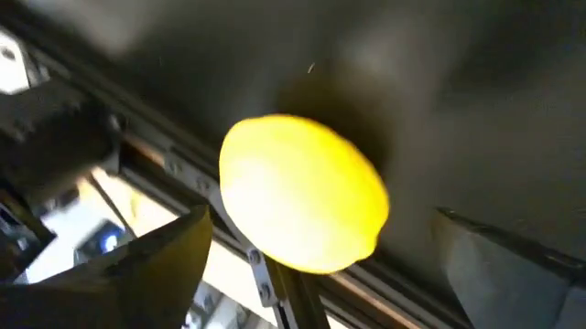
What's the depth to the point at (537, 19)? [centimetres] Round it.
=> I'd say 10 centimetres.
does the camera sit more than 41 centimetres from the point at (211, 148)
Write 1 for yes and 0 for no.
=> 0
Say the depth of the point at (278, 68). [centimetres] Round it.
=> 14 centimetres from the camera.
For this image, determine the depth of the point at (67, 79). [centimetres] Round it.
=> 17 centimetres or so.
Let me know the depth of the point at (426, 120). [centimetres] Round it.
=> Around 13 centimetres.
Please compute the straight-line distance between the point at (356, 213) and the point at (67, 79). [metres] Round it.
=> Roughly 0.18 metres.
